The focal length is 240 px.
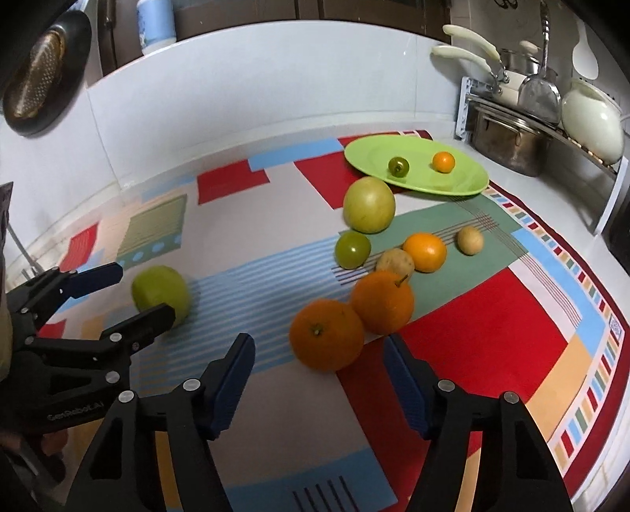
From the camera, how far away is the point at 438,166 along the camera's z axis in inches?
11.67

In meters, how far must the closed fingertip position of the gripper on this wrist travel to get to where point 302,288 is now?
0.06

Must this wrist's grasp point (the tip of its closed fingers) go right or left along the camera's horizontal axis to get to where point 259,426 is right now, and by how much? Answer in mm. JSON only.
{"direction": "left", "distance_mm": 35}

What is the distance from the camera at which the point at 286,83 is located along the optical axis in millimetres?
301

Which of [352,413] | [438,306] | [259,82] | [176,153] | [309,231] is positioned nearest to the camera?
[352,413]

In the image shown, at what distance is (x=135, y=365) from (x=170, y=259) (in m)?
0.12

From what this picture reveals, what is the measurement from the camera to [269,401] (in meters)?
0.13

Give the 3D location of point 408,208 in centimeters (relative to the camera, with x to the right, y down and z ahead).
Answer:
(9.8, -6.8, 24.8)

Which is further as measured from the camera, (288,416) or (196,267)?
(196,267)

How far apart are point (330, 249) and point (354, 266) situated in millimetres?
36

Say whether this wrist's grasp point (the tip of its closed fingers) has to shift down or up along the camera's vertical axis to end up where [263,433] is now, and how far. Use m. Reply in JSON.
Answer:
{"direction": "down", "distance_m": 0.055}

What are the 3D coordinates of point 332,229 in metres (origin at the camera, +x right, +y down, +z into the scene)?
(0.013, -0.039, 0.230)

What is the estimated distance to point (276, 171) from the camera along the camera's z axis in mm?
333

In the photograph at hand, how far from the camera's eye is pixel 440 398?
0.07 meters

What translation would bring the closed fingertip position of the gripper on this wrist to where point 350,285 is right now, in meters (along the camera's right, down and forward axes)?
(0.023, -0.025, 0.053)

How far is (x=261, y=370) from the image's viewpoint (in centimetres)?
14.0

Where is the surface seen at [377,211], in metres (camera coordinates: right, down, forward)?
(0.050, -0.050, 0.198)

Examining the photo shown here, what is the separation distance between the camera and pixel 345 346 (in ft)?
0.40

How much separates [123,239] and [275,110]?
306 millimetres

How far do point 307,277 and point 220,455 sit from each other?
0.469ft

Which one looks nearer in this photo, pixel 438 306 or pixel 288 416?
pixel 288 416

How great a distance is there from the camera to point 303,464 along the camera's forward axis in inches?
3.91

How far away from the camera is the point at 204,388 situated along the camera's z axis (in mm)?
69

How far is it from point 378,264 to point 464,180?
22.4 centimetres

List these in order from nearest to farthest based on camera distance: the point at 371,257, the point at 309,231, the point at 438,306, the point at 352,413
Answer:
the point at 352,413, the point at 438,306, the point at 371,257, the point at 309,231

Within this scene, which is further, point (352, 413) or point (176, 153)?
point (176, 153)

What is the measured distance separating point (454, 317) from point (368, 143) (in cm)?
31.9
